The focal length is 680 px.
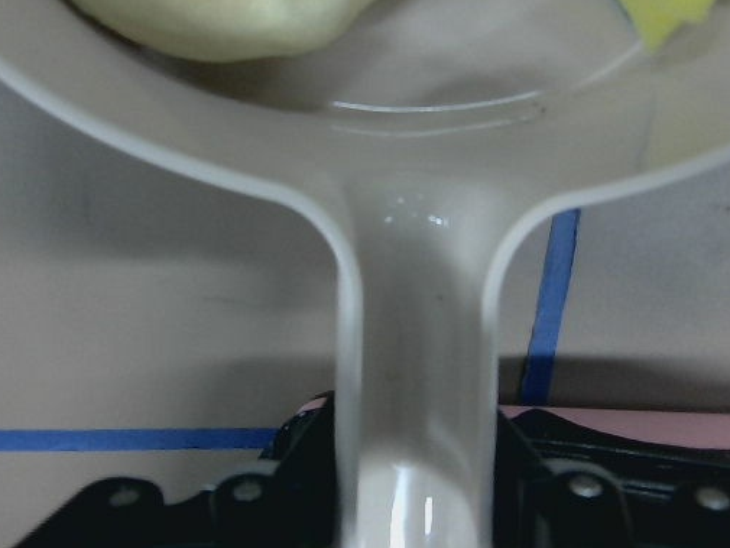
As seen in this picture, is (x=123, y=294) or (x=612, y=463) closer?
(x=612, y=463)

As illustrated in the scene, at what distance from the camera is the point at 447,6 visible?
17.9 centimetres

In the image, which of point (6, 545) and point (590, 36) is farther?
point (6, 545)

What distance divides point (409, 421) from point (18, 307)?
154 millimetres

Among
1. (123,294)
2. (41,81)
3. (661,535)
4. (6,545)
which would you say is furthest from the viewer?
(6,545)

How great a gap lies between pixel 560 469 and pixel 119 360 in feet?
0.58

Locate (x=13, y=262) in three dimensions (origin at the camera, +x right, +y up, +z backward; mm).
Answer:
(-114, 4, -218)

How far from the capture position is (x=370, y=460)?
13.5 cm

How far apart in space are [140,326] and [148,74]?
96 millimetres

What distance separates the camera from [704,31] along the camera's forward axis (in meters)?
0.17

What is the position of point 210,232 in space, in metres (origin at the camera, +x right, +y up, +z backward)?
(-0.050, 0.014, -0.218)

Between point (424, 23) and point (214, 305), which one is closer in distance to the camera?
point (424, 23)

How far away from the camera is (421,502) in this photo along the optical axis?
0.13m

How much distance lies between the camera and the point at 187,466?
0.857 feet

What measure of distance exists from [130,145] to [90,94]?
18mm

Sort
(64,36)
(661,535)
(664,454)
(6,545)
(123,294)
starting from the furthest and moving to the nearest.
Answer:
(6,545), (123,294), (664,454), (64,36), (661,535)

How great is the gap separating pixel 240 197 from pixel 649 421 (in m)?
0.17

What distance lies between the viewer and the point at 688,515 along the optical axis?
0.10 meters

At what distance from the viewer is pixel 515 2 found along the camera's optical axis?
17.9 cm

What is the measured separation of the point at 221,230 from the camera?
0.717 feet

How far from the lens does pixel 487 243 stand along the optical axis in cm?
13.7

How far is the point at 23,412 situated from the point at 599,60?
0.738ft

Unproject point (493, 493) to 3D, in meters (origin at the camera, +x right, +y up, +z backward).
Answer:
(0.023, -0.040, -0.124)
